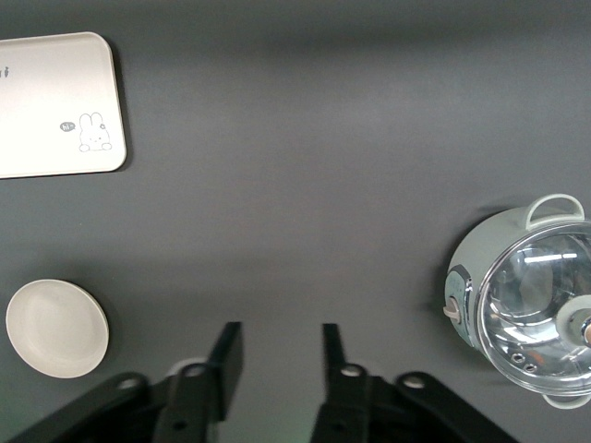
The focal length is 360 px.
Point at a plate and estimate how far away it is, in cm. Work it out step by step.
Location: (56, 323)
Edge pixels: (9, 304), (105, 352)
Size in pixels = √((105 − 9)² + (352 − 304)²) = 107 px
True size ≈ 20.4 cm
Distance = focal length × true size ÷ size in pixels = 360 × 20.4 ÷ 107 = 68.6 cm
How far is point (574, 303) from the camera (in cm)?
43.5
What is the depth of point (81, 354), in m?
0.686
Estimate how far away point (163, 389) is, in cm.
11.6
